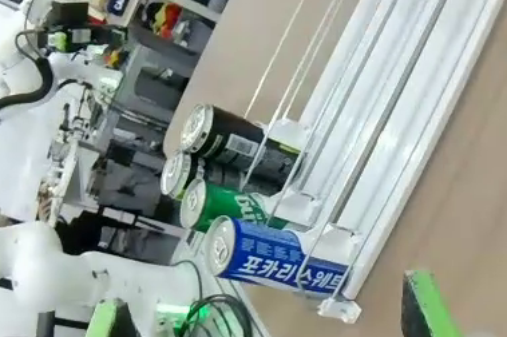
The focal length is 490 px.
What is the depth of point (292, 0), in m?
0.751
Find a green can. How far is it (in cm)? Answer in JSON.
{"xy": [208, 202], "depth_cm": 45.1}
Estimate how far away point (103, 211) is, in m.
2.732
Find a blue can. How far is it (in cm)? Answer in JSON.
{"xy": [245, 252], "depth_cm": 38.3}
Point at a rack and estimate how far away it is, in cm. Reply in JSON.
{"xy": [422, 2], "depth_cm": 49.1}
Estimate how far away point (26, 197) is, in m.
2.258
